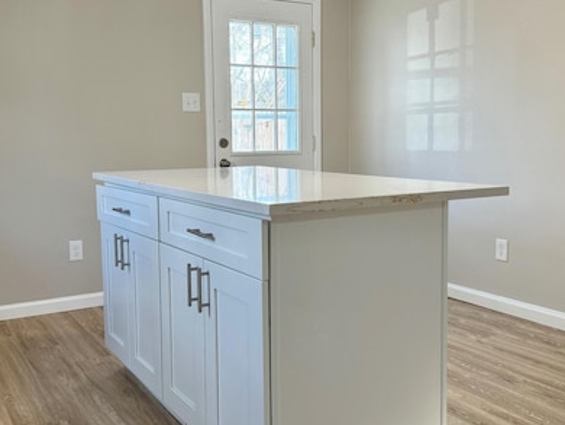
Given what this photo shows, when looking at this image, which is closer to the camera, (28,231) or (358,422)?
(358,422)

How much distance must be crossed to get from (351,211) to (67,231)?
2.51 meters

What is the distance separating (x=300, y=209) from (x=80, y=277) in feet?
8.62

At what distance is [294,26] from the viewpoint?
4284mm

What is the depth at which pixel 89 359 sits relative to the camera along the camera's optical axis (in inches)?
114

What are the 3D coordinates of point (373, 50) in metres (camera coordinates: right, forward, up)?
(0.63, 4.33, 1.12)

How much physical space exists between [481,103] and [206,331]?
2371mm

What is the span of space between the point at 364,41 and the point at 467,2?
96cm

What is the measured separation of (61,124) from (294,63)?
63.8 inches

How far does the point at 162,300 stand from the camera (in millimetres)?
2159

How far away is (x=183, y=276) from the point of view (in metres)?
1.99

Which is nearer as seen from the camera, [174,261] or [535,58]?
[174,261]

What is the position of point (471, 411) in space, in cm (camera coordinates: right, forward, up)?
(69, 231, -72)

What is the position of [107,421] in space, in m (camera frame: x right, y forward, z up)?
(-0.62, 2.27, -0.74)

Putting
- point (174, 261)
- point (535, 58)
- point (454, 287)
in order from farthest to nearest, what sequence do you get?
point (454, 287) → point (535, 58) → point (174, 261)

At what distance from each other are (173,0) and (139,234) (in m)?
2.05

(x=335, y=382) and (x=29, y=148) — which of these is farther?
(x=29, y=148)

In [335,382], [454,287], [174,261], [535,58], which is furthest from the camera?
[454,287]

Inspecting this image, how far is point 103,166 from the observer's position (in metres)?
3.74

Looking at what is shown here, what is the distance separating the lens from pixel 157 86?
385 centimetres

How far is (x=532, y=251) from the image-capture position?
3368 mm

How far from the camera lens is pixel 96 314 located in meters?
3.64

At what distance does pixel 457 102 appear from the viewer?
12.2 ft
